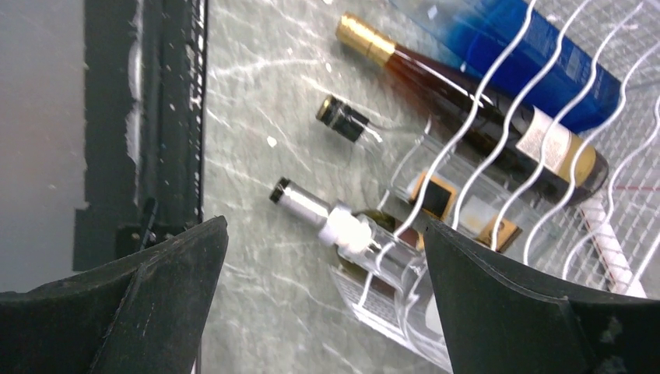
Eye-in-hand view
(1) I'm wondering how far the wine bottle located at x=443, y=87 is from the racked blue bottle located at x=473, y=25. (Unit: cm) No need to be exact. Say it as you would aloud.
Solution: Eight centimetres.
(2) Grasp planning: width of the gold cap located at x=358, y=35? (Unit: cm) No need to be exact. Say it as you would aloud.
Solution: Three centimetres.
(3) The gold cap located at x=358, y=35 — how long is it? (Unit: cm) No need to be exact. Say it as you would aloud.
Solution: Six centimetres.
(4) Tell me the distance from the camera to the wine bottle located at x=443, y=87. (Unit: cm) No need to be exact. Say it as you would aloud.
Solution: Thirty-five centimetres.
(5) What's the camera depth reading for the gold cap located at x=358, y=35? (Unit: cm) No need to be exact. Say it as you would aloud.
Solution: Thirty-five centimetres.
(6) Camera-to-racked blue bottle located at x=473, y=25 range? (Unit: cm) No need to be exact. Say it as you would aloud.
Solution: Thirty-five centimetres.
